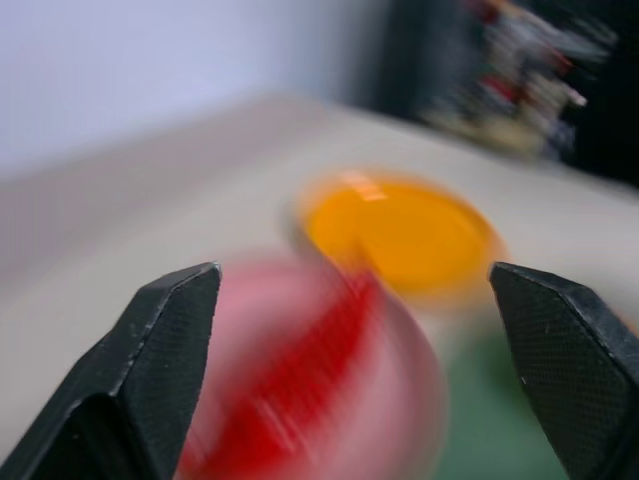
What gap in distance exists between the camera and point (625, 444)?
0.198 ft

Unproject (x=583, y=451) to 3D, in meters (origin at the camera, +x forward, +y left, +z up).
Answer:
(0.067, -0.045, -0.036)

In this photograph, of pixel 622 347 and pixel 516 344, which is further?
pixel 516 344

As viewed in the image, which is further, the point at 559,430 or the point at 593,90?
the point at 593,90

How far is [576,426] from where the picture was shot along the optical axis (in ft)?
0.225

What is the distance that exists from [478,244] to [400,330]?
17.7cm

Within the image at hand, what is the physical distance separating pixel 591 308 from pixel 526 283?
0.64 inches

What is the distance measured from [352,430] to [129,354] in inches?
7.95

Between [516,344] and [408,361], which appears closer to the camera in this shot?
[516,344]

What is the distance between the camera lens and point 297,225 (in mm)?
418

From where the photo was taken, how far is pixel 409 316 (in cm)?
29.3

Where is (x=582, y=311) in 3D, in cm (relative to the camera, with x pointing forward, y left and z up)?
(6.8, -4.6, -1.2)

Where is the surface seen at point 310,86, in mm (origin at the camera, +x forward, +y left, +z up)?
(918, 22, 363)

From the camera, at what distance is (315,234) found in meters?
0.381

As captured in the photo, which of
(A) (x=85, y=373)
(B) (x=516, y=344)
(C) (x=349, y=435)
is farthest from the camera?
(C) (x=349, y=435)

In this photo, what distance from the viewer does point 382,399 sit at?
251mm

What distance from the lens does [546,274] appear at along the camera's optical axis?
3.29 inches

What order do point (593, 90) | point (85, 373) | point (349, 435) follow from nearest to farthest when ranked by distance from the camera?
1. point (85, 373)
2. point (349, 435)
3. point (593, 90)

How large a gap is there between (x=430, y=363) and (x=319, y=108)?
66.3cm

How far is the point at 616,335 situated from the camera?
6.4 cm

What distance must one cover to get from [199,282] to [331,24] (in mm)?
962

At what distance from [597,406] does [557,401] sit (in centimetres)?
1.1

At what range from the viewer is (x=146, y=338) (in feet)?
0.208
